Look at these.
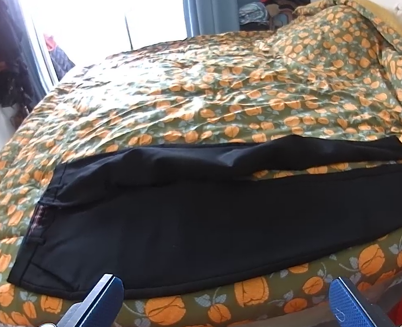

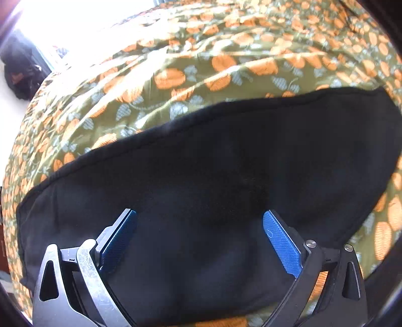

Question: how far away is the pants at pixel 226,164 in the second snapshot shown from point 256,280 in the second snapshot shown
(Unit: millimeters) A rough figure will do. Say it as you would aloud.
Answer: one hundred millimetres

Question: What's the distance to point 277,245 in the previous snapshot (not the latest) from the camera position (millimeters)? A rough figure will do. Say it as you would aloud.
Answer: three hundred twenty-eight millimetres

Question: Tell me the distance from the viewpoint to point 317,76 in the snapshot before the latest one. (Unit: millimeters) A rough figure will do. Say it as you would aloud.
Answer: eight hundred thirty-seven millimetres

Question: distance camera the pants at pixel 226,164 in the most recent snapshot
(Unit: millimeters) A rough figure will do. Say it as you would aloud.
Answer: one hundred thirty-five millimetres

